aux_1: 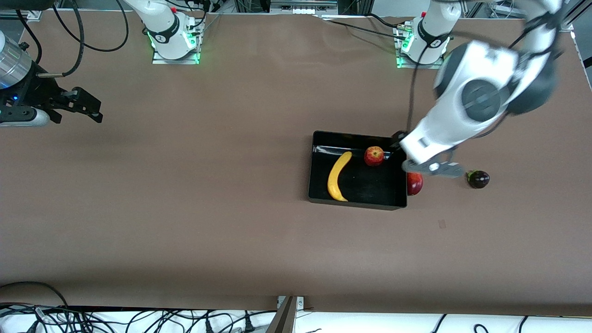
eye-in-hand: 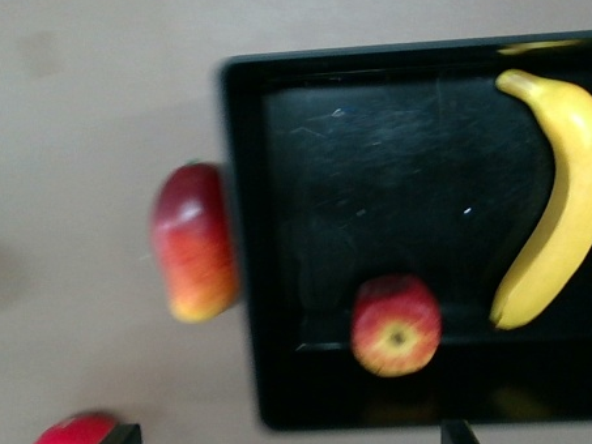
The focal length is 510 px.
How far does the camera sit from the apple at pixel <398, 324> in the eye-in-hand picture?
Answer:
35.3 cm
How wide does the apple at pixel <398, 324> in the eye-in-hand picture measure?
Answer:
6.2 cm
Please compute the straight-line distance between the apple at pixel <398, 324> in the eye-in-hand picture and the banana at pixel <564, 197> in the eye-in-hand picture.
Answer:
14.8 cm
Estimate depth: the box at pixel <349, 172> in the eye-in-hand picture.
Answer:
38.6 cm
